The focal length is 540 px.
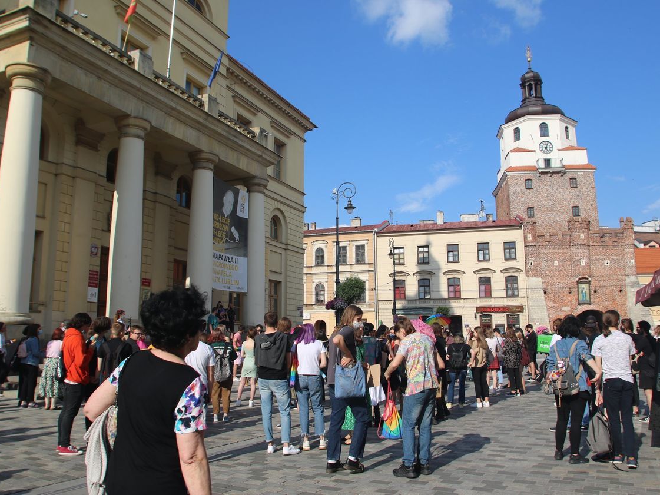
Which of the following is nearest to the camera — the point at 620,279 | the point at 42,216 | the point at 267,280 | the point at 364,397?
the point at 364,397

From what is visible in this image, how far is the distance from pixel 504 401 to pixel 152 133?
14.2m

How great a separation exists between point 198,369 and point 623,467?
557 centimetres

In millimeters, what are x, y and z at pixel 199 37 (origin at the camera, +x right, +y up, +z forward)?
(-6005, 9697, 24756)

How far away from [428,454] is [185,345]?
14.9 feet

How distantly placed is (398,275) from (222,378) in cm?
4742

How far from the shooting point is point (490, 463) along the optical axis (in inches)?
274

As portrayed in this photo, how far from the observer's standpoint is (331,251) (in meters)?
57.3

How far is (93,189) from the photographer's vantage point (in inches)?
735

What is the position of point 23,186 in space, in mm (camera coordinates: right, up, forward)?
(-7787, 1539, 13612)

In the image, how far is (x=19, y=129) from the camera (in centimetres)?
1391

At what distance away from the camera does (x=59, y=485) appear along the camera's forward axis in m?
5.77

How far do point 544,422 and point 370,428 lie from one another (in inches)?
133

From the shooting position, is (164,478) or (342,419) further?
(342,419)

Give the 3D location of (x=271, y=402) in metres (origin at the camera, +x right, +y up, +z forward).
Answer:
(-0.85, -2.26, 7.80)

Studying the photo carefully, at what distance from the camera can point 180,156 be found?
21740mm

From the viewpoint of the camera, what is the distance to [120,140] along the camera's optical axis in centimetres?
1718

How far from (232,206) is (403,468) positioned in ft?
55.5

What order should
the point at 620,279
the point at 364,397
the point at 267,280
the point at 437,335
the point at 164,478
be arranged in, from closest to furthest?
the point at 164,478 < the point at 364,397 < the point at 437,335 < the point at 267,280 < the point at 620,279

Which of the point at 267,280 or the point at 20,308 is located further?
the point at 267,280

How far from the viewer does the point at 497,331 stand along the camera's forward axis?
16.2 metres

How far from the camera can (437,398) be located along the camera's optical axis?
1091cm

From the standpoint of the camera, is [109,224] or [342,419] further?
[109,224]
